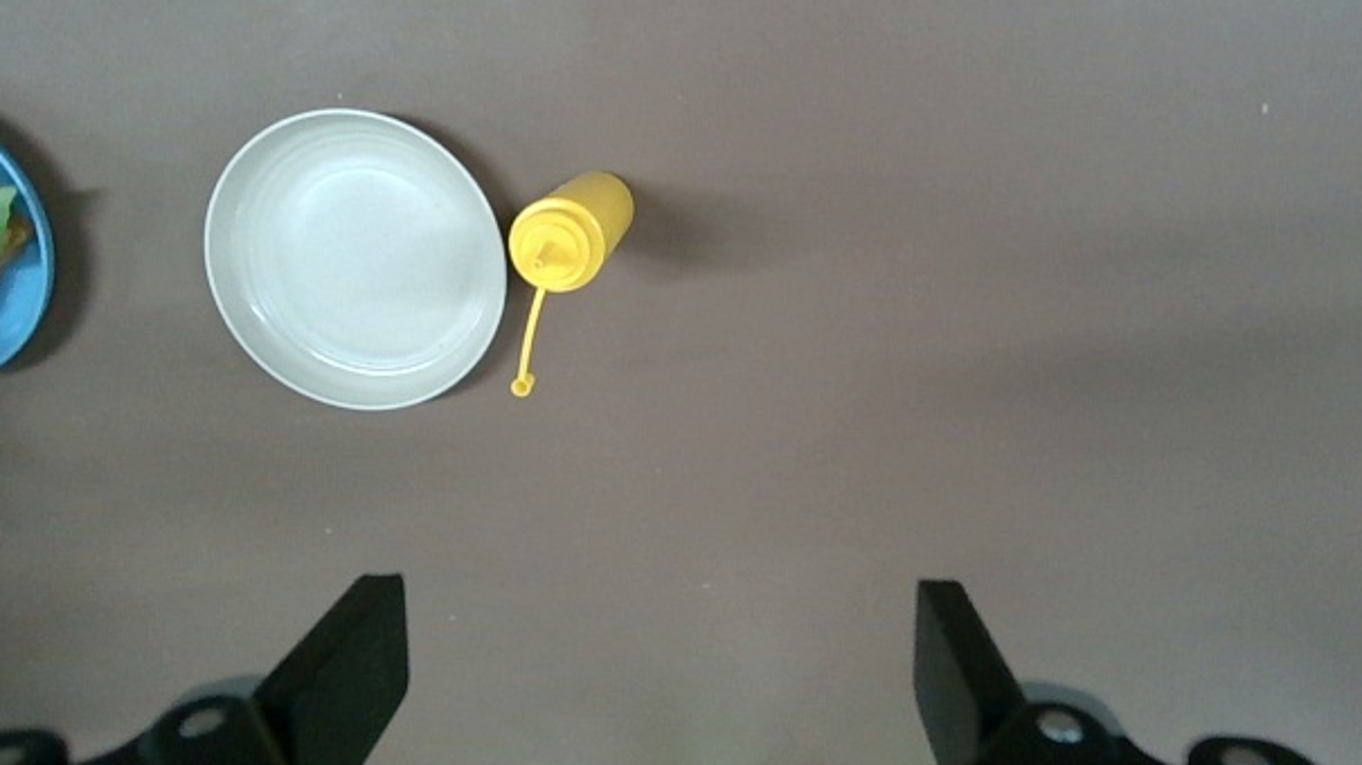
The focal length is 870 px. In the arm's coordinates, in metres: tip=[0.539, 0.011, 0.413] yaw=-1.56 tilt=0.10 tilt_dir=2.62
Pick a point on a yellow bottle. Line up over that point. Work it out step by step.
Yellow bottle: pixel (568, 232)
Going straight down, the gripper lands at: (735, 245)
Offset right in the picture ≈ -0.076 m
Offset up in the picture ≈ 0.031 m
Picture right, in the arm's axes = (cos(yaw), sin(yaw)) = (cos(-1.56), sin(-1.56)) = (0.011, -1.000)
Picture up, in the arm's axes = (-sin(yaw), cos(yaw)) = (1.000, 0.011)
Move = offset right × picture right + offset up × picture up = -0.076 × (0.011, -1.000) + 0.031 × (1.000, 0.011) = (0.030, 0.076) m
Goal = tip + move = (0.539, 0.011) + (0.030, 0.076) = (0.569, 0.087) m
Length of the move = √(0.030² + 0.076²) = 0.082 m
Lined up before moving (within 0.02 m)? 0.082 ≥ 0.02, so no
